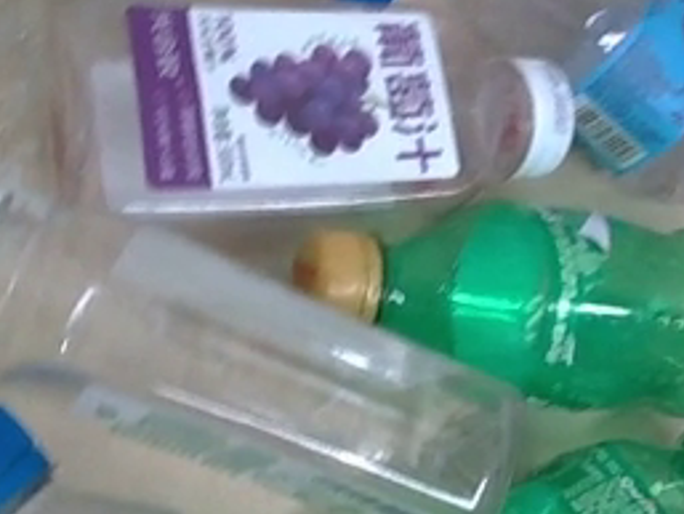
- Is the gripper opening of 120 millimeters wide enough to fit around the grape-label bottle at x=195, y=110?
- yes
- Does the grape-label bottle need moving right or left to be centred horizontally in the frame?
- right
